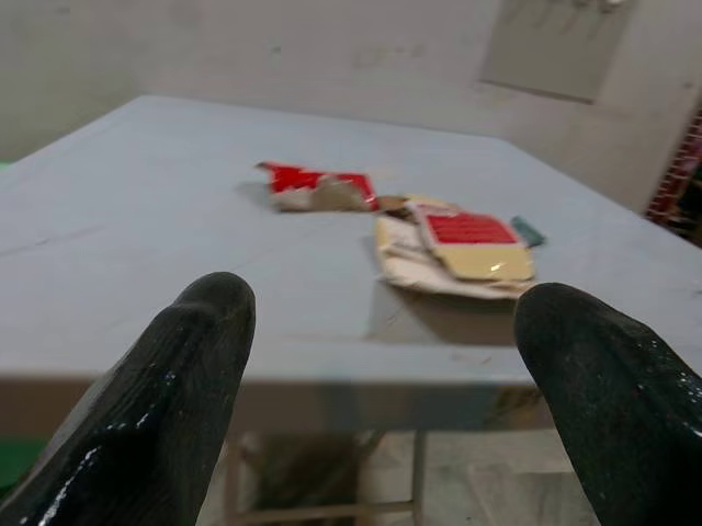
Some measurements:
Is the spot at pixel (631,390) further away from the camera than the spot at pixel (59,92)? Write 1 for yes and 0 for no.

0

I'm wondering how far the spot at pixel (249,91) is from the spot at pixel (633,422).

94 centimeters

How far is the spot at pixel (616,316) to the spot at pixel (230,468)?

79 centimeters

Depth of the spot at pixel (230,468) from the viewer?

74 centimeters

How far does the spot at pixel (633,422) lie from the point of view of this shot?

6 centimeters

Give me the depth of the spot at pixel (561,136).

103 centimeters

